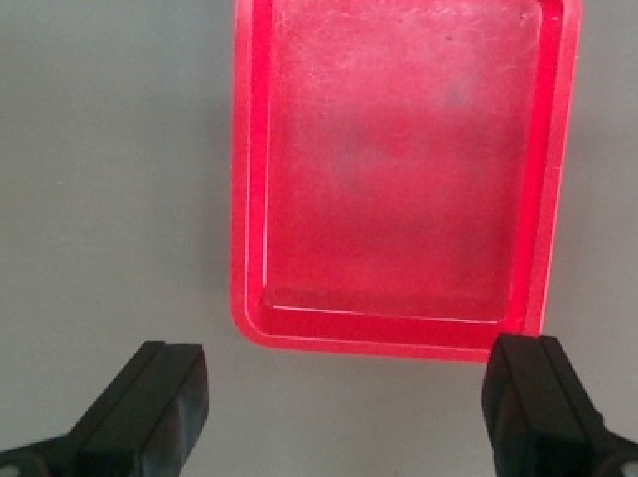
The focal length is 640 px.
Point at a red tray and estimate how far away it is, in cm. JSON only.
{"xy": [405, 88], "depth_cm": 52.9}
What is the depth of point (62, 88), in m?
0.536
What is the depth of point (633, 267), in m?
0.558
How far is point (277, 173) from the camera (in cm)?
54.5
